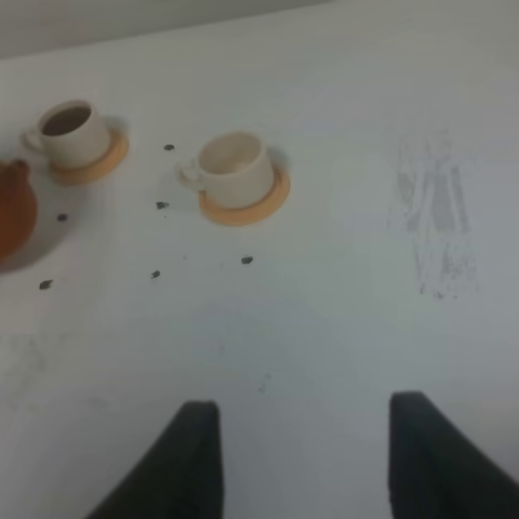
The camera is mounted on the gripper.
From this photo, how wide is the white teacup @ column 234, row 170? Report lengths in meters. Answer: 0.057
